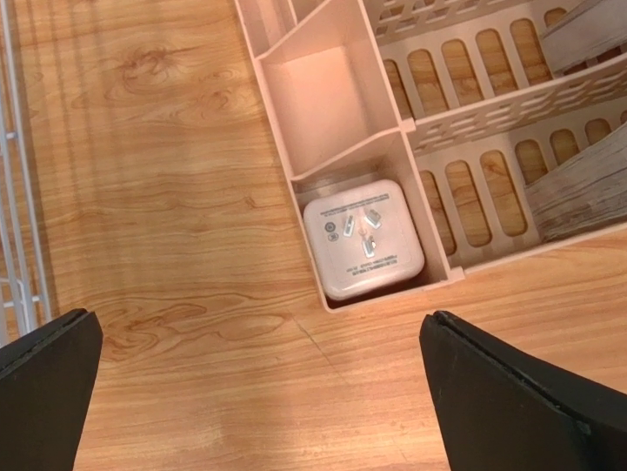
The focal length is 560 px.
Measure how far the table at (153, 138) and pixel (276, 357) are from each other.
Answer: about 17.1 cm
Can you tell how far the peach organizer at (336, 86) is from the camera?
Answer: about 36.2 cm
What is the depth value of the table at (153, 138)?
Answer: about 38.2 cm
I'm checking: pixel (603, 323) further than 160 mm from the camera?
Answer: yes
